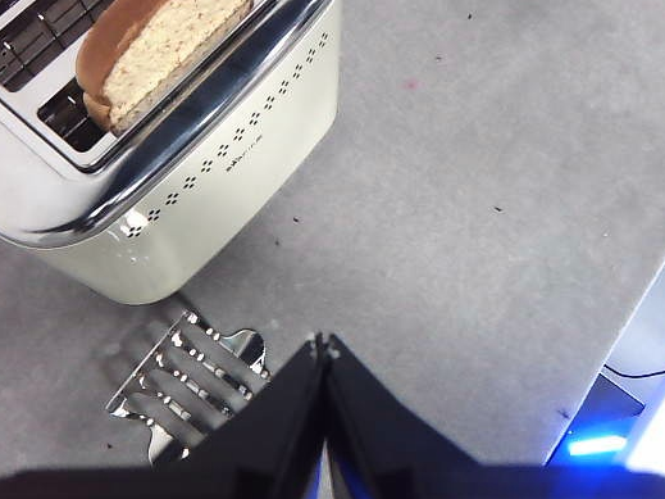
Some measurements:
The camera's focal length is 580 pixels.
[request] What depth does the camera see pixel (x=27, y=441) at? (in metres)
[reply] 0.427 metres
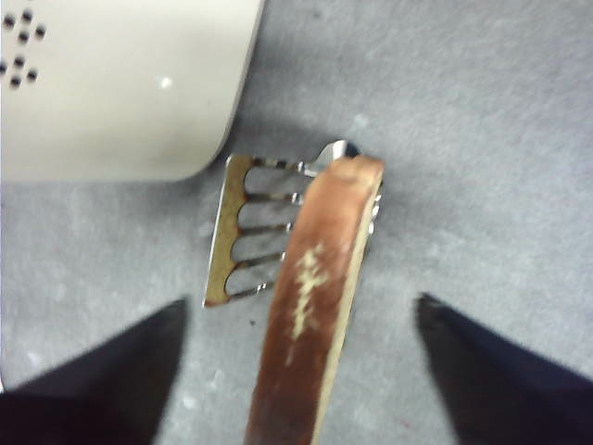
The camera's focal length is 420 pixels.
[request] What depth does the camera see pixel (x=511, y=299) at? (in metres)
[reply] 0.218 metres
